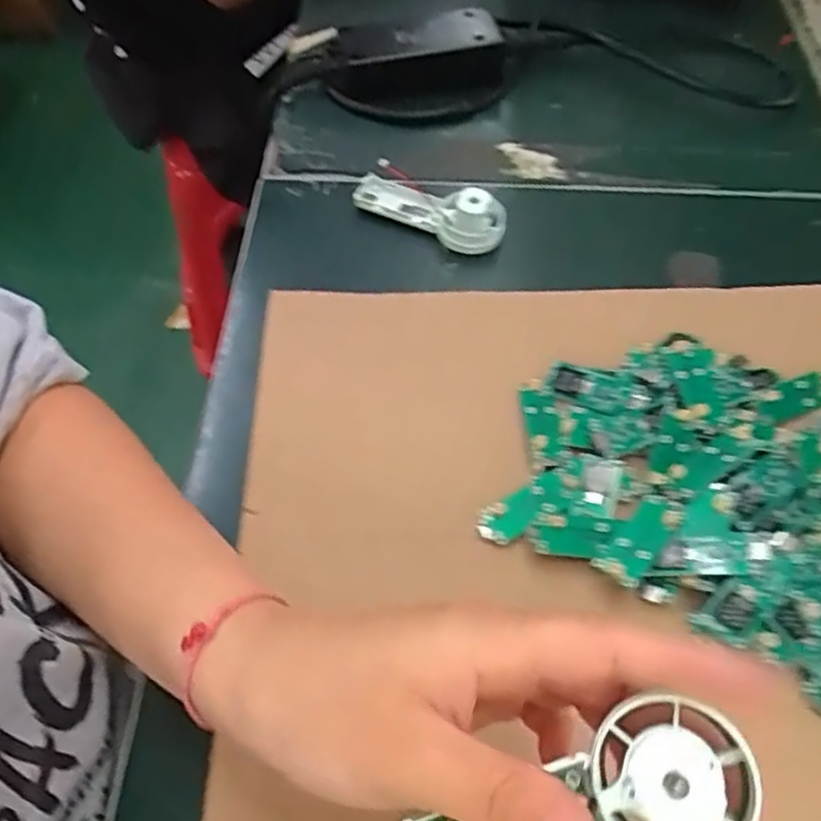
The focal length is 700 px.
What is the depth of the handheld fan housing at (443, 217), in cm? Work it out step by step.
Opposite edges: (353, 204), (506, 223)
True size ≈ 9.5 cm
Size in pixels = √((506 − 353)² + (223 − 204)²) = 154 px
Depth = focal length × true size ÷ size in pixels = 700 × 9.5 ÷ 154 = 43.2 cm
